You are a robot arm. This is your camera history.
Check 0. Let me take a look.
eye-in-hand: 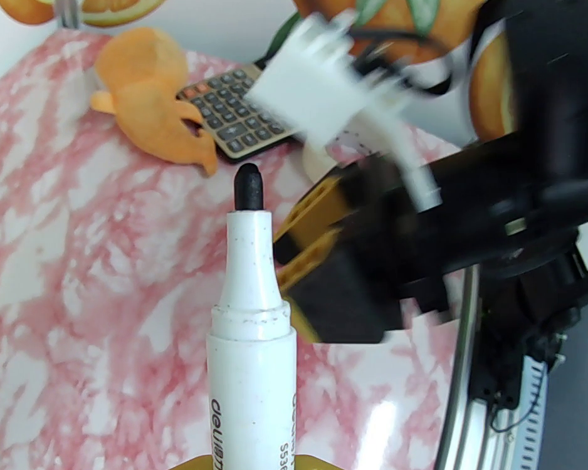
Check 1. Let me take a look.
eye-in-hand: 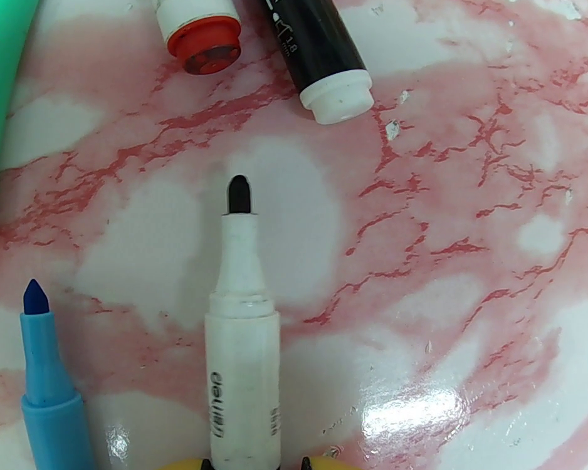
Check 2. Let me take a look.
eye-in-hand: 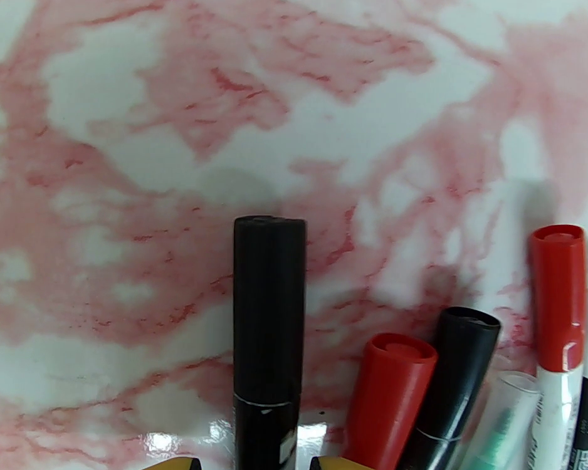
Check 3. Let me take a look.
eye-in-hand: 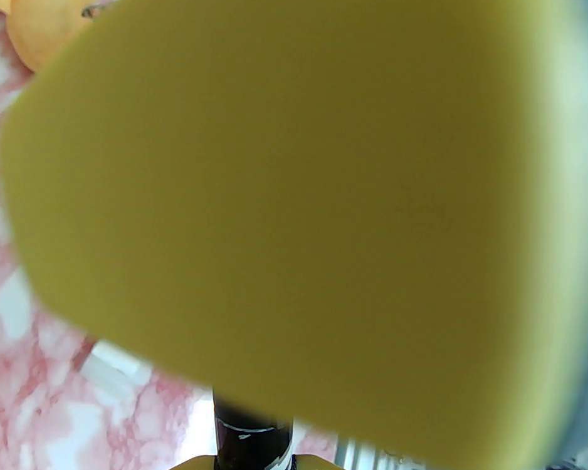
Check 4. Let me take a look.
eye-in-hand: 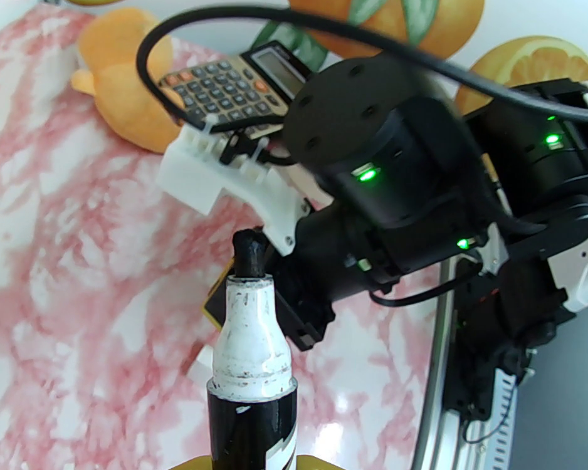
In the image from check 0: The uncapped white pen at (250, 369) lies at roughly 0.061 m from the camera.
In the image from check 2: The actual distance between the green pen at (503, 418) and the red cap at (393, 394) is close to 0.044 m.
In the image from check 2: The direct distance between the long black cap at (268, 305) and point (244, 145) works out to 0.034 m.
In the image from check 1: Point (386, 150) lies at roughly 0.093 m from the camera.
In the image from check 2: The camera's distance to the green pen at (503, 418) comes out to 0.101 m.
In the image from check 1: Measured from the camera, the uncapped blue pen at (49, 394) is 0.073 m away.
